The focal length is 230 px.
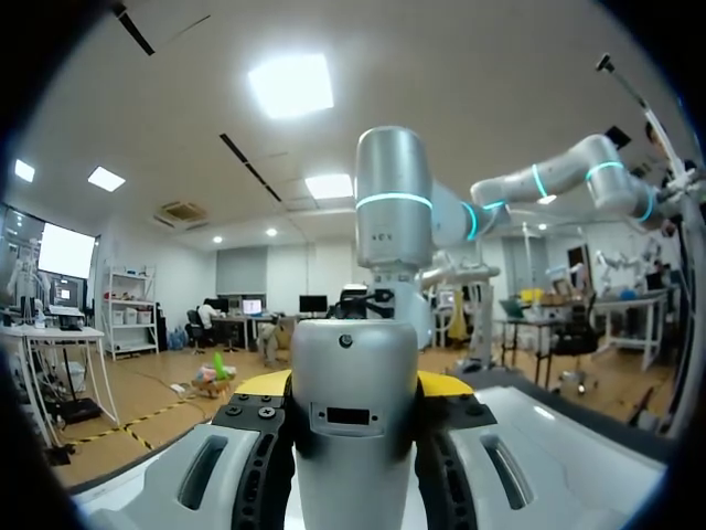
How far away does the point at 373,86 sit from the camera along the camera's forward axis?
149.1 centimetres

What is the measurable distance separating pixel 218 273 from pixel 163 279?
1.448m

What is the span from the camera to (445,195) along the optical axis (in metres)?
0.338

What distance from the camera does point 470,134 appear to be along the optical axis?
199.1cm

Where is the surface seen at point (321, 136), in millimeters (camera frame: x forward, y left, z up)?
(2109, 383, 1412)

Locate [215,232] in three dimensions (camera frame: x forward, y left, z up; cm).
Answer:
(409.5, 291.8, 82.4)

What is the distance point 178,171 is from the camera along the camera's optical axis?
211.3cm

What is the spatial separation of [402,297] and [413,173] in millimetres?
151

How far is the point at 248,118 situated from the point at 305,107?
58.5cm

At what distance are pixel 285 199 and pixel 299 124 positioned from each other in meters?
1.646

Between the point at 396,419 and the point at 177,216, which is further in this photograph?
the point at 177,216

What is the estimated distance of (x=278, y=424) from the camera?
0.059 meters

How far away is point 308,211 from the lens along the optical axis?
3893 millimetres

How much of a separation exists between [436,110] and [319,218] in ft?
9.223

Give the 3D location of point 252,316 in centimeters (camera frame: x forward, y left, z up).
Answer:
(437.0, 216.9, -88.8)

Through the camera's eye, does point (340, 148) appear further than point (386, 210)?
Yes

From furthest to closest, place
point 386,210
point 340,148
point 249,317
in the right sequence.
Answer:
point 249,317 > point 340,148 > point 386,210

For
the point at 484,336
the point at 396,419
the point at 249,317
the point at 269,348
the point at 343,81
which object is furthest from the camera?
the point at 249,317

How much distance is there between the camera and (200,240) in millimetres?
4370

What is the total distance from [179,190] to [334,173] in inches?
91.78

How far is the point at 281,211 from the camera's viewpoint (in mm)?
3827

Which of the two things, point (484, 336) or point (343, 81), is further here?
point (484, 336)

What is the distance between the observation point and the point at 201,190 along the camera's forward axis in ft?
8.821
